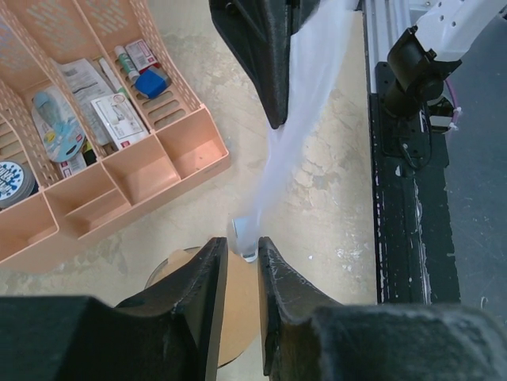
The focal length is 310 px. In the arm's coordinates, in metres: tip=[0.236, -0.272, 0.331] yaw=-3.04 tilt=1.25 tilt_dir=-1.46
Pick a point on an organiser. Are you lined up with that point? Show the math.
Organiser: at (74, 210)
Spot straight below the gripper: (249, 283)
Error right in the picture: about -0.243 m
Error up in the picture: about 0.110 m
Picture right, in the arm's axes = (cos(yaw), sin(yaw)) = (cos(-3.04), sin(-3.04)) = (-0.995, -0.101)
Picture up, in the arm's axes = (-sin(yaw), cos(yaw)) = (0.101, -0.995)
Move = error right * picture right + error up * picture up = -0.243 * (-0.995, -0.101) + 0.110 * (0.101, -0.995) = (0.253, -0.085) m
Target = tip + move = (0.236, -0.272) + (0.253, -0.085) = (0.489, -0.357) m
Distance to move = sqrt(0.253^2 + (-0.085)^2) = 0.267 m
Lined up (within 0.02 m)? 0.267 >= 0.02, so no
